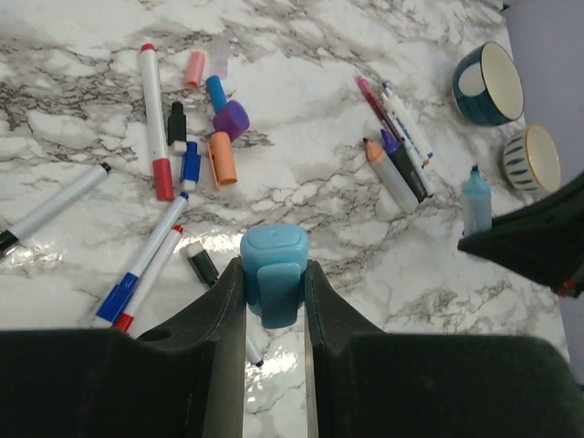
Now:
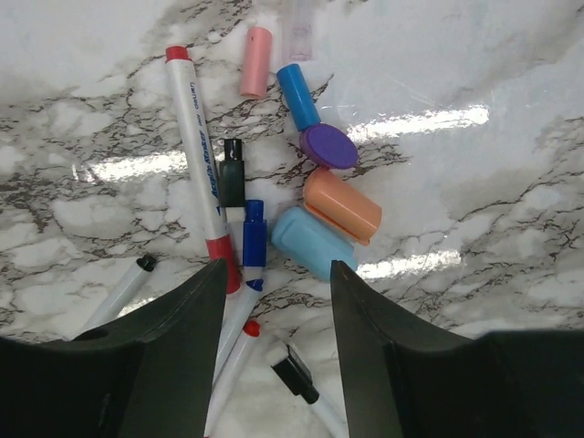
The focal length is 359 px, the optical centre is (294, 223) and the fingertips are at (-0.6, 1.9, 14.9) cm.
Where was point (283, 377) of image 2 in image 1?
[198, 265]
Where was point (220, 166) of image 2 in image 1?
[168, 119]
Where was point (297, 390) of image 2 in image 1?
[208, 277]
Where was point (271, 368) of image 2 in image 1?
[189, 262]
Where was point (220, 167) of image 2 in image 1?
[168, 120]
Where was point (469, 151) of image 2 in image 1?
[303, 148]
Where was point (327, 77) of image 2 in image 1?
[232, 90]
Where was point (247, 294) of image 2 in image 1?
[180, 202]
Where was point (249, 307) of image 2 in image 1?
[178, 213]
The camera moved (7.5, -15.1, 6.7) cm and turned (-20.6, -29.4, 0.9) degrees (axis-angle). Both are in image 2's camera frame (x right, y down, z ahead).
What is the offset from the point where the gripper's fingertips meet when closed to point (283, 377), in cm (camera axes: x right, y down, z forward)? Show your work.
Same point in image 1: (198, 265)
Lens distortion: small
Without the rotation = (198, 265) rotated by (20.6, 29.4, -0.9) degrees = (388, 131)
Parallax in y = 131 − 377 = -246 px
Pixels from centre = 131 − 223 = -92 px
Depth = (focal length × move down − pixels from centre × move ahead) / parallax = (359 × (-15.1) − (-92) × 6.7) / (-246) = (-5420.9 − (-616.4)) / (-246) = -4804.5 / (-246) = 19.5 cm
Right of the camera = (x − centre x) × depth / focal length = (283 − 294) × 19.5 / 359 = -0.6 cm
Down from the camera = (y − centre y) × depth / focal length = (377 − 223) × 19.5 / 359 = 8.4 cm
From the fingertips = (right, down, depth) − fingertips = (-0.6, 8.4, 19.5) − (-0.6, 1.9, 14.9) = (0.0, 6.5, 4.6) cm
Between the fingers? no
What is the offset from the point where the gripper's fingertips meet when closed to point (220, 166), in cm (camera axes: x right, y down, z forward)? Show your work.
Same point in image 1: (168, 119)
Lens distortion: small
Without the rotation = (168, 119) rotated by (20.6, 29.4, -0.9) degrees = (351, -36)
Parallax in y = -36 − 166 = -202 px
Pixels from centre = -36 − 223 = -259 px
Depth = (focal length × move down − pixels from centre × move ahead) / parallax = (359 × (-15.1) − (-259) × 6.7) / (-202) = (-5420.9 − (-1735.3)) / (-202) = -3685.6 / (-202) = 18.2 cm
Right of the camera = (x − centre x) × depth / focal length = (220 − 294) × 18.2 / 359 = -3.8 cm
Down from the camera = (y − centre y) × depth / focal length = (166 − 223) × 18.2 / 359 = -2.9 cm
From the fingertips = (right, down, depth) − fingertips = (-3.8, -2.9, 18.2) − (-0.6, 1.9, 14.9) = (-3.2, -4.8, 3.3) cm
Between the fingers? no
